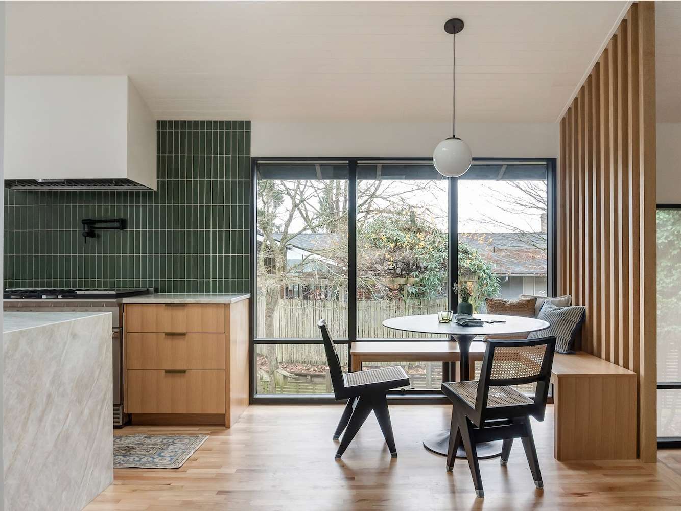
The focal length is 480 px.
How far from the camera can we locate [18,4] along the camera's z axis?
117 inches

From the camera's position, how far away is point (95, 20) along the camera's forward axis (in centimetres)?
312

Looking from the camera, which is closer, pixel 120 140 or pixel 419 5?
pixel 419 5

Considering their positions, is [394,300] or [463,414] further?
[394,300]

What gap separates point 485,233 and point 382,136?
48.6 inches

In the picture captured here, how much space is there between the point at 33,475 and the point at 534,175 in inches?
158

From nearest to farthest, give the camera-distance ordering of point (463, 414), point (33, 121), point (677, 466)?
point (463, 414), point (677, 466), point (33, 121)

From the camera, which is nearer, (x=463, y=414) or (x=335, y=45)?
(x=463, y=414)

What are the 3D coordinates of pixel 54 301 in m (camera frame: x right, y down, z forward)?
(-2.02, 0.32, 3.45)

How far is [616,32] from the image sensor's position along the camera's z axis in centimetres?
310

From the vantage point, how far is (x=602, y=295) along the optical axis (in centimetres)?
327

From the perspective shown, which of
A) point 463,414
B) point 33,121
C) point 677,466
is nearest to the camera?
point 463,414

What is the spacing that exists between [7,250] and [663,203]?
5.43m

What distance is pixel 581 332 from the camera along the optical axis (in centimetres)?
359

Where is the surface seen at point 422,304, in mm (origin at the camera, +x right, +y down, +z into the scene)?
(712, 424, 4157)

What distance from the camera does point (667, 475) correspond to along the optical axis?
2.61 m

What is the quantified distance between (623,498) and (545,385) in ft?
2.14

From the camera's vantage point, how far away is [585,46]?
10.6 ft

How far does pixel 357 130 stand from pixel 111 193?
85.8 inches

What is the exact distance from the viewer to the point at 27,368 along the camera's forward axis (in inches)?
73.4

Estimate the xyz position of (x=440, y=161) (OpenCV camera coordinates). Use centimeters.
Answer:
(64, -60, 306)

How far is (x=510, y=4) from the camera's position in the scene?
9.61ft

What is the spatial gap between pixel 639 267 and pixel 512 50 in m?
1.68
